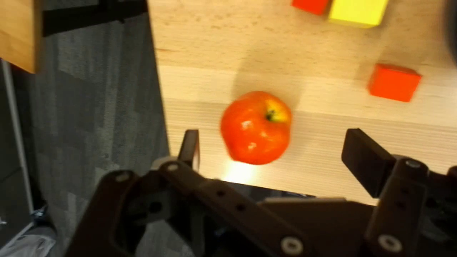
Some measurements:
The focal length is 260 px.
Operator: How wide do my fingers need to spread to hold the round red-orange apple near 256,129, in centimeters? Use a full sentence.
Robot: Width-wise, the round red-orange apple near 256,129 comes in at 7.3 centimeters.
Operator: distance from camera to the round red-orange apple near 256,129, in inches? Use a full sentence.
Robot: The estimated depth of the round red-orange apple near 256,129 from the camera is 10.0 inches.
